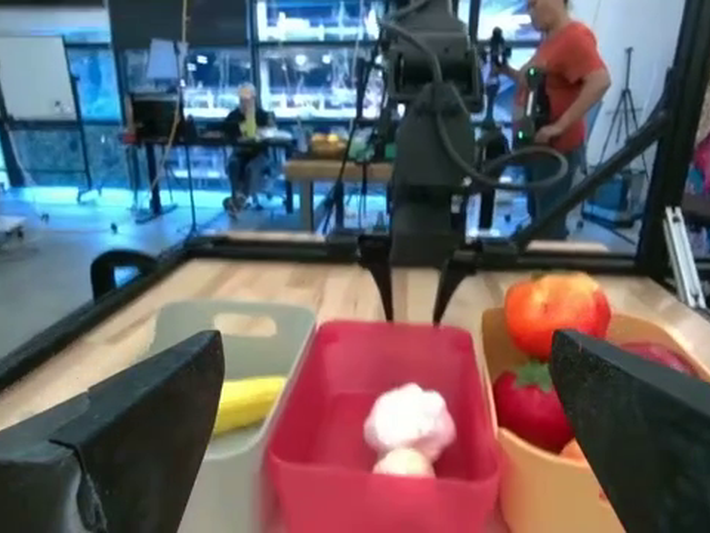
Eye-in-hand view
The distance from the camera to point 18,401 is forty centimetres.
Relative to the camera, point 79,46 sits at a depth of three hundred eighty-three centimetres.
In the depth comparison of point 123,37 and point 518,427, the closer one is point 518,427.
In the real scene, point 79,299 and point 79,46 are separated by two hundred thirty-seven centimetres, point to point.
